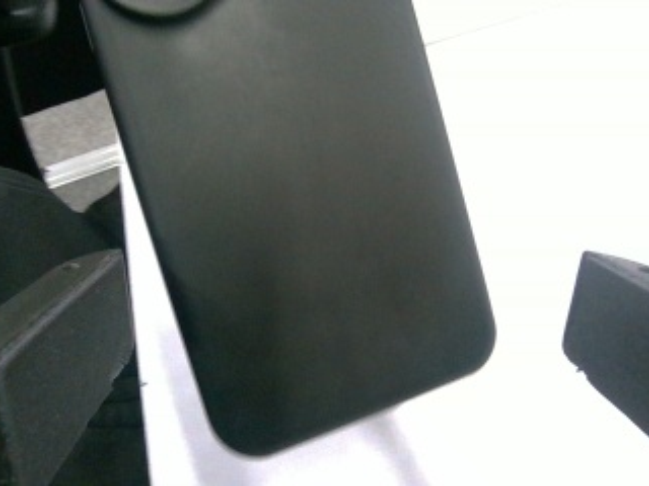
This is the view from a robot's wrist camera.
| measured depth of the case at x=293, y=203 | 8.9 cm |
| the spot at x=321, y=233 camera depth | 9.0 cm |
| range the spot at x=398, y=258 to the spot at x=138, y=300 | 16.7 cm |
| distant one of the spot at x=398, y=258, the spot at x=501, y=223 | the spot at x=501, y=223 |
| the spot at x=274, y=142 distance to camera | 8.8 cm |
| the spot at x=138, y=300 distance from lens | 21.8 cm |
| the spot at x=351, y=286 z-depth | 9.1 cm |
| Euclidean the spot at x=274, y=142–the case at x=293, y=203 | 1.3 cm |
